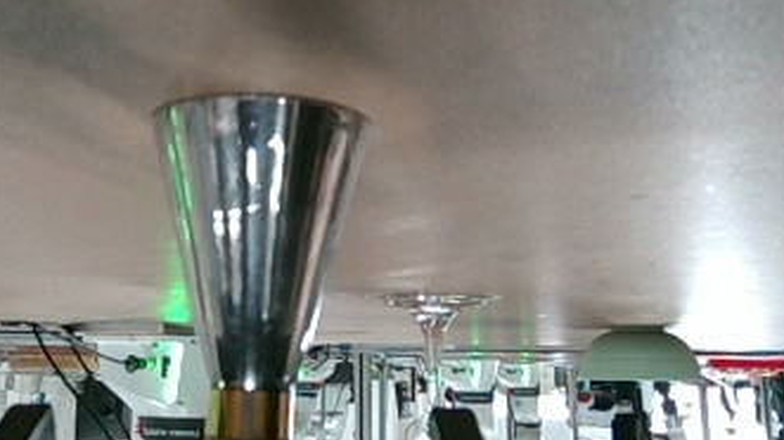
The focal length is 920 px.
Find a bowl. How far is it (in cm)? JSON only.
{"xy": [635, 358], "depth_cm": 99.8}
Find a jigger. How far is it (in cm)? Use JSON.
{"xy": [256, 244], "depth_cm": 15.7}
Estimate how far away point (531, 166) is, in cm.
20.1
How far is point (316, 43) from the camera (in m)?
0.126
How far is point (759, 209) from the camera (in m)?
0.252
